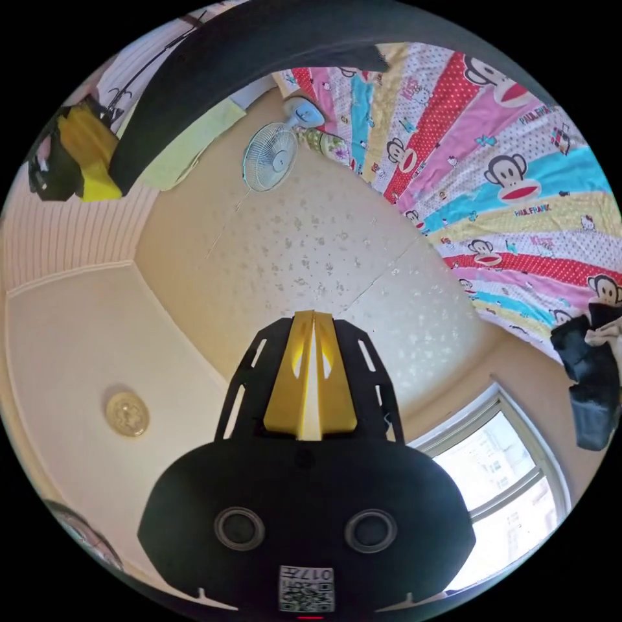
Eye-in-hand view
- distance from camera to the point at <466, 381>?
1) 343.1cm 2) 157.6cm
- 2) 157.6cm
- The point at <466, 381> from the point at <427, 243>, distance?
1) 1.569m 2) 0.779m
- 1) 1.569m
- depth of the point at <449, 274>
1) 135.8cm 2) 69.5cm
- 1) 135.8cm
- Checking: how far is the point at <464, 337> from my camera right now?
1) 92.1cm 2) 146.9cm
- 2) 146.9cm
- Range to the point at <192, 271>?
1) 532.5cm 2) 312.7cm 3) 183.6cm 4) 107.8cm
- 3) 183.6cm
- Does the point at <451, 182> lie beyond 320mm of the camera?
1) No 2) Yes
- 2) Yes
